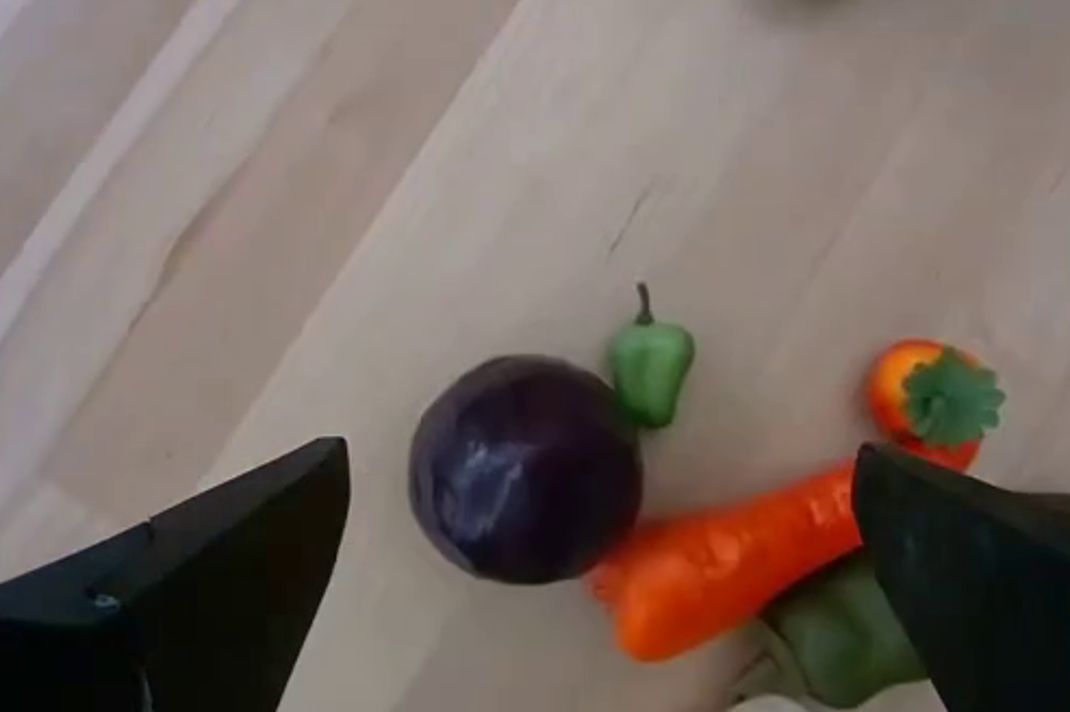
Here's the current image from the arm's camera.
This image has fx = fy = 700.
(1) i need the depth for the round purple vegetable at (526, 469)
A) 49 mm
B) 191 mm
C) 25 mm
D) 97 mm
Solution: B
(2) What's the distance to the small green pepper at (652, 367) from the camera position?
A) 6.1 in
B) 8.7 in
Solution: B
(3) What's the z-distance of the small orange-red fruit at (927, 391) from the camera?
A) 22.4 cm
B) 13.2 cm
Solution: A
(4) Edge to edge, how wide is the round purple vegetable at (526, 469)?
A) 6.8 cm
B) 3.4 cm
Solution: A
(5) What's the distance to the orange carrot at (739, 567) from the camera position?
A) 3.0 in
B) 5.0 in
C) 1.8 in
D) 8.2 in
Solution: D
